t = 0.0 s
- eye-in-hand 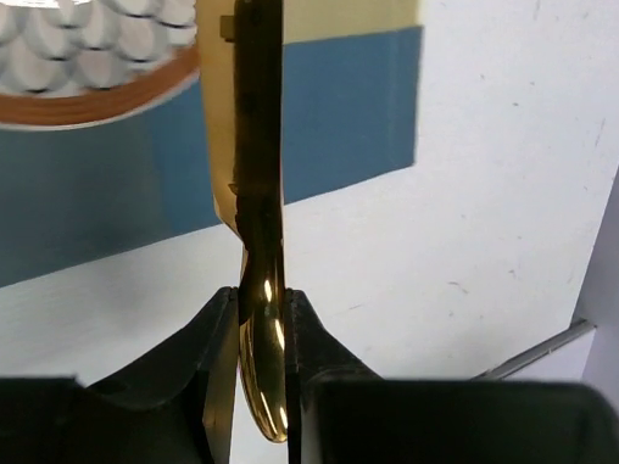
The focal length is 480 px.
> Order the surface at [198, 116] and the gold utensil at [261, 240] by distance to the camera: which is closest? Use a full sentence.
Comparing how far the surface at [198, 116] and the gold utensil at [261, 240] are from the camera, the nearer is the gold utensil at [261, 240].
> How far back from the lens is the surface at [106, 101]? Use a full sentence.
The depth of the surface at [106, 101] is 0.204 metres.
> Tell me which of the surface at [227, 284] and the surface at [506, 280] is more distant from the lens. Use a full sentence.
Of the surface at [227, 284] and the surface at [506, 280], the one sitting further away is the surface at [506, 280].
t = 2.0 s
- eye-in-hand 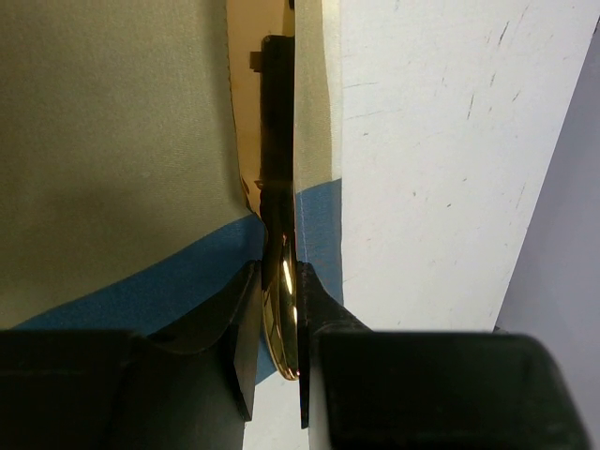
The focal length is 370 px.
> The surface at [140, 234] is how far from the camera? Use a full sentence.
In this image, the depth of the surface at [140, 234] is roughly 0.119 metres.
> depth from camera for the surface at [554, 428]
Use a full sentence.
The range from the camera to the surface at [554, 428] is 0.029 metres.
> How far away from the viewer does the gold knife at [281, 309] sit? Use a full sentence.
The z-distance from the camera to the gold knife at [281, 309] is 0.156 metres.
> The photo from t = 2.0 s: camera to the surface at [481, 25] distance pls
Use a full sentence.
The camera sees the surface at [481, 25] at a depth of 0.200 metres.
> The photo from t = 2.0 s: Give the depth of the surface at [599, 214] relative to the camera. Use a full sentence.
Seen from the camera, the surface at [599, 214] lies at a depth of 0.406 metres.
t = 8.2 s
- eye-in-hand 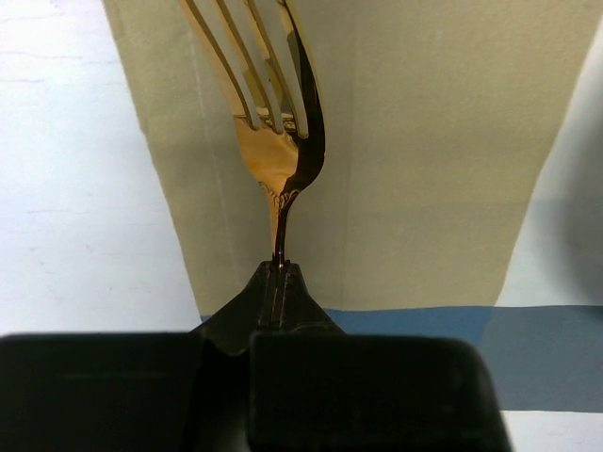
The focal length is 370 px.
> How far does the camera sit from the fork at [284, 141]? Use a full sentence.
The z-distance from the camera to the fork at [284, 141] is 0.108 metres.
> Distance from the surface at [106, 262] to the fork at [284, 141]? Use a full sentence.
The surface at [106, 262] lies at a distance from the fork at [284, 141] of about 0.119 metres.
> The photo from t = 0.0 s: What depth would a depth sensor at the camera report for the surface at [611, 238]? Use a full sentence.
Seen from the camera, the surface at [611, 238] lies at a depth of 0.615 metres.
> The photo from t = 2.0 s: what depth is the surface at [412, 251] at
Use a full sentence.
Relative to the camera, the surface at [412, 251] sits at a depth of 0.253 metres.
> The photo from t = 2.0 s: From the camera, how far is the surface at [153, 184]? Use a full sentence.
The surface at [153, 184] has a depth from the camera of 0.115 metres.
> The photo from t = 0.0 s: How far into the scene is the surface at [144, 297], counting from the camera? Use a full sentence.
The surface at [144, 297] appears at a camera distance of 0.280 metres.
